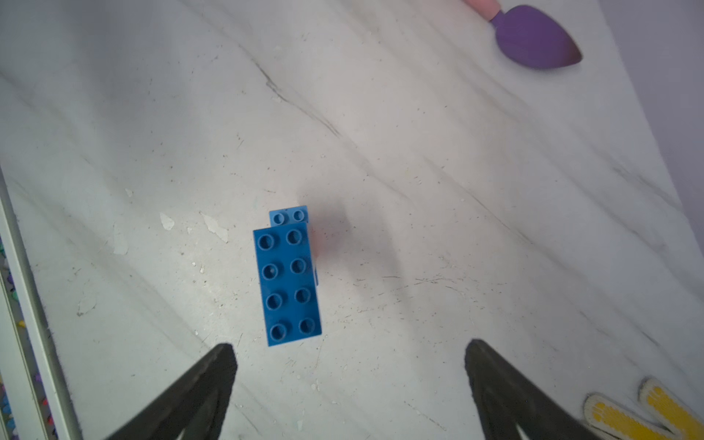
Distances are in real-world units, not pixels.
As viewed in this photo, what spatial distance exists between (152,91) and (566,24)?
50.1 cm

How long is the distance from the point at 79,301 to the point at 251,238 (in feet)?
0.55

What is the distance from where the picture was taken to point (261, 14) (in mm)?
275

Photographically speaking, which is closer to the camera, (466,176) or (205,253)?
(205,253)

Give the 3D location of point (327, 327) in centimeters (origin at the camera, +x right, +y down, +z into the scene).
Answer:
(-2.1, 10.9, 25.8)

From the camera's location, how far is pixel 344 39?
28.3cm

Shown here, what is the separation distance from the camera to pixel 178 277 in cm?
24.6

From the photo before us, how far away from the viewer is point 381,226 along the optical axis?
10.71 inches

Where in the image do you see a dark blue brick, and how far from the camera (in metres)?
(287, 284), 0.145 metres

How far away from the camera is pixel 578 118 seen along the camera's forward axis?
1.016 ft

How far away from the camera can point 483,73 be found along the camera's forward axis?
0.30 meters

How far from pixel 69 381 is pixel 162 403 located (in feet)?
0.92

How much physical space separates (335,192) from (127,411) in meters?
0.28

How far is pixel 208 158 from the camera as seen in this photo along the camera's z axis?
25.7 cm

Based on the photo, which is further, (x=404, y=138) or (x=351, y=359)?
(x=404, y=138)

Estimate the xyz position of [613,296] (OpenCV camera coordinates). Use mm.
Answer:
(320, 91, 297)

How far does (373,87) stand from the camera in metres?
0.28
